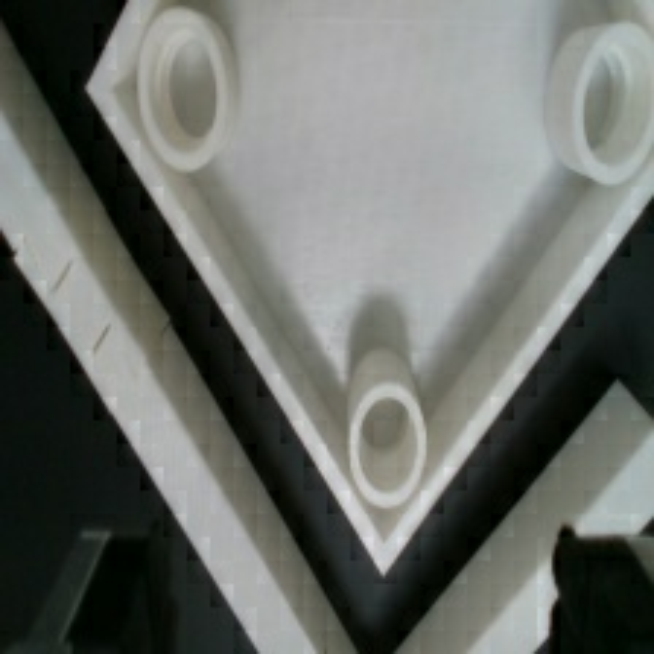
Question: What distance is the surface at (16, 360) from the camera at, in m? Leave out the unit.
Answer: 0.218

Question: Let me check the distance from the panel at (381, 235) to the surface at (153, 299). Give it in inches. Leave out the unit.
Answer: 4.1

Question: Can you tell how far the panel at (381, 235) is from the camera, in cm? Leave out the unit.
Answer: 20.7

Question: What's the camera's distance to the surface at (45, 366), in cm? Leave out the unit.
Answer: 21.9

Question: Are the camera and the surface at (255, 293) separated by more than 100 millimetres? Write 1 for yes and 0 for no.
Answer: 1

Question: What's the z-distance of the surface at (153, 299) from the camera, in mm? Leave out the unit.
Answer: 211

